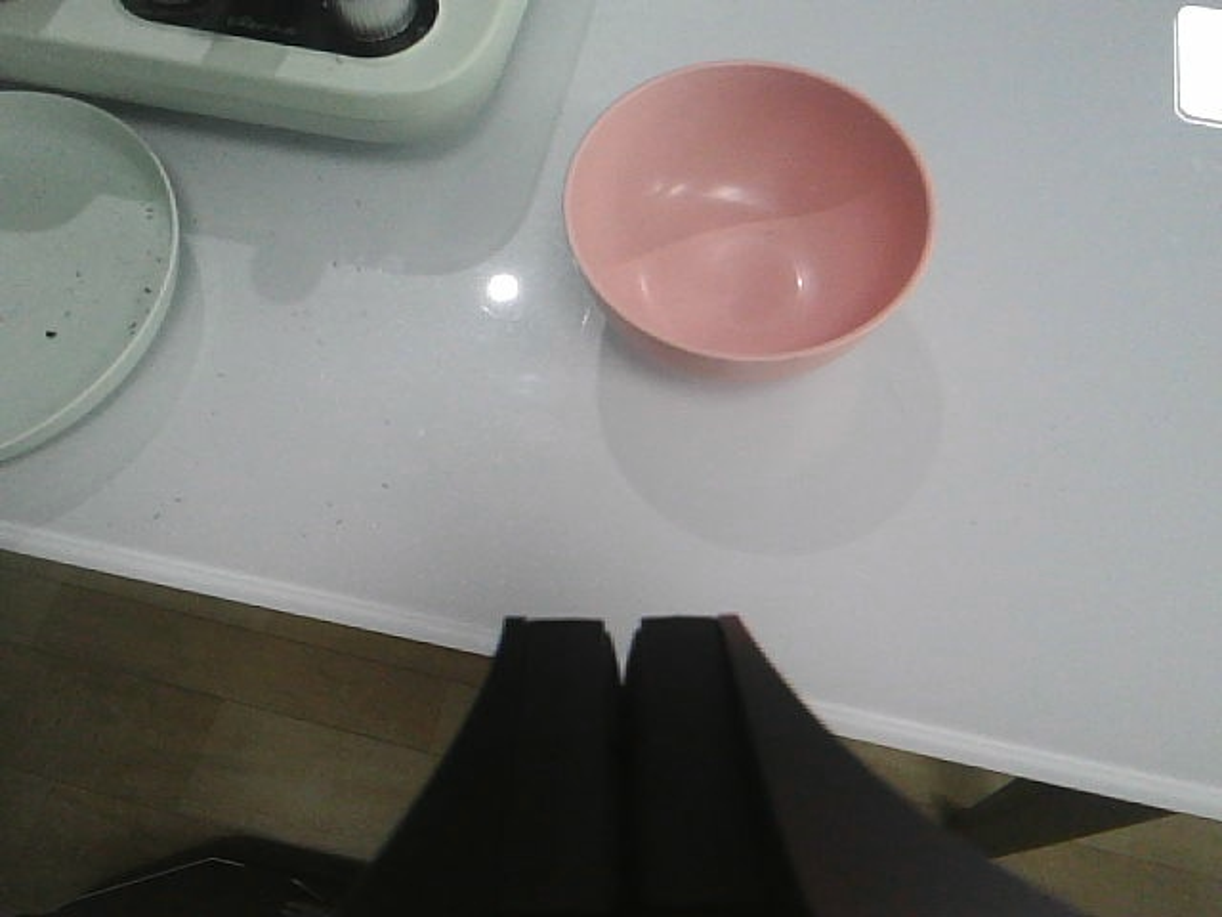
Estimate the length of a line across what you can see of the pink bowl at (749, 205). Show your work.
True size ≈ 13.5 cm
Opposite edges: (564, 207), (930, 215)
Apparent size = √((930 - 564)² + (215 - 207)²) = 366 px
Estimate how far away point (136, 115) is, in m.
0.437
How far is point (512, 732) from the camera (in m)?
0.087
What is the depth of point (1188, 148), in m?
0.427
